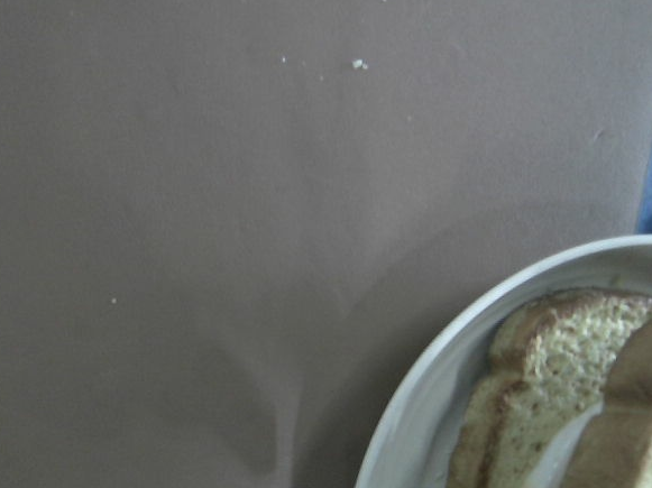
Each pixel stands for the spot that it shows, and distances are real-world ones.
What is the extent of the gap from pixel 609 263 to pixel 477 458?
0.077 meters

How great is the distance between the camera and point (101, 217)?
15.8 centimetres

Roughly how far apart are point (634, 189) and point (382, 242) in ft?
0.332

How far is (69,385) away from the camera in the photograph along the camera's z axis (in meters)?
0.157

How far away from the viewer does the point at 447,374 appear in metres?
0.166

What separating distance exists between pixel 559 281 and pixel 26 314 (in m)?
0.165

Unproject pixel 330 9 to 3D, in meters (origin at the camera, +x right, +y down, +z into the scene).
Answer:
(0.001, -0.077, 0.170)

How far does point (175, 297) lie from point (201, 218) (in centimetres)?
2.6

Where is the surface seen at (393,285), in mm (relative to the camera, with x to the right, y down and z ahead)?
(23, 14, 178)

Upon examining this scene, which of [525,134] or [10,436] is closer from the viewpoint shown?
[10,436]

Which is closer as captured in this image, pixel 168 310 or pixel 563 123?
pixel 168 310

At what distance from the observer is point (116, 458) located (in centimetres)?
16.1

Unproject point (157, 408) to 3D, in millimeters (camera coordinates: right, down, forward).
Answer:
(-52, 51, 163)

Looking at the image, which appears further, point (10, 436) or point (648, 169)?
point (648, 169)

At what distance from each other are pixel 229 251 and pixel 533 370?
0.326 ft

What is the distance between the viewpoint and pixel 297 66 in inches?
6.64

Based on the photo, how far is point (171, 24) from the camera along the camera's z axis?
160 mm

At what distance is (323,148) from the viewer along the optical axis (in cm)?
17.1

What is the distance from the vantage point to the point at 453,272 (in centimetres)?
18.2

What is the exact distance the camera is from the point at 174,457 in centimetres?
16.4

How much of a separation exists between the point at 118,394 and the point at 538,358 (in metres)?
0.128
